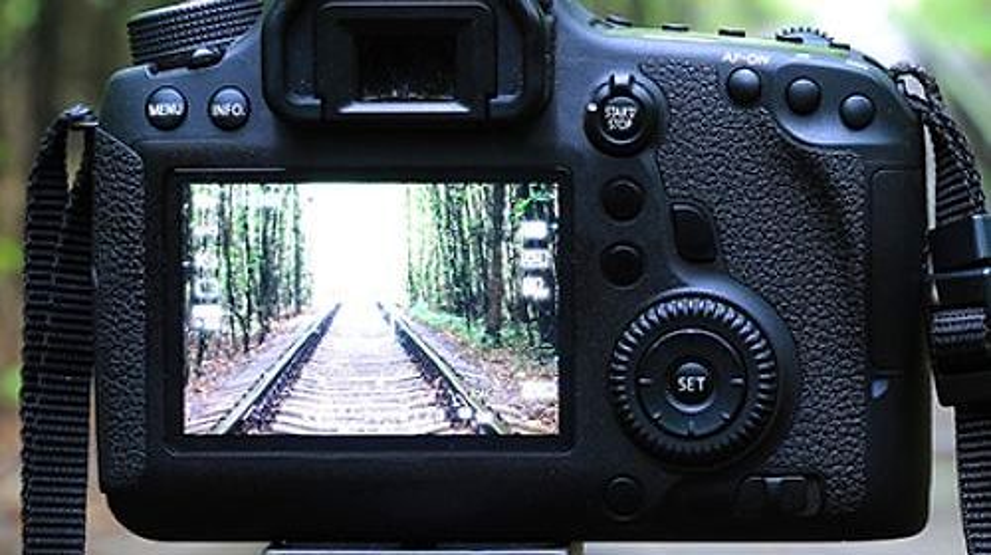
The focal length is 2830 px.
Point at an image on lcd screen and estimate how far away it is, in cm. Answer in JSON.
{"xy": [369, 310], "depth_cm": 47.6}
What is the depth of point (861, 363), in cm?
48.2
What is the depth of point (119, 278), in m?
0.487
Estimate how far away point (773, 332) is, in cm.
48.1
